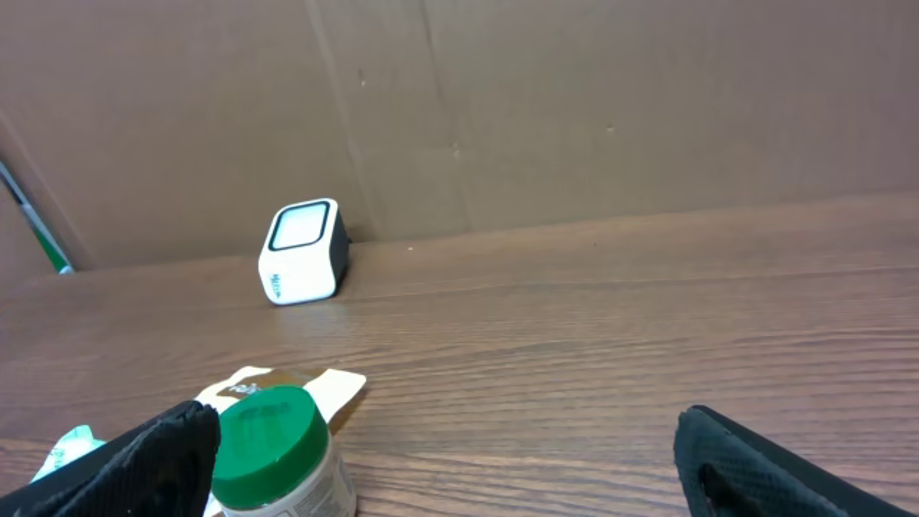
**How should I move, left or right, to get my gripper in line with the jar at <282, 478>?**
left

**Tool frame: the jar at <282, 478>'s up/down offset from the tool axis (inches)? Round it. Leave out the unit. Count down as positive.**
+5

